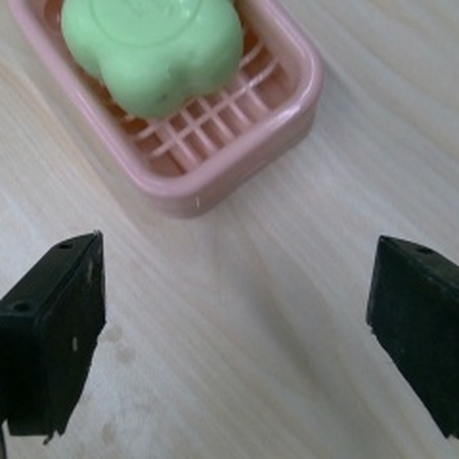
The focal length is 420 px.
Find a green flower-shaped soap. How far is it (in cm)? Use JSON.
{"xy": [159, 46], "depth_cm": 13.7}
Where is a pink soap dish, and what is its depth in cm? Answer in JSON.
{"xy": [186, 155], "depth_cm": 17.0}
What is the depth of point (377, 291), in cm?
9.9
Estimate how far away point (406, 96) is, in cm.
17.9
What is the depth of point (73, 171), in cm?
18.9
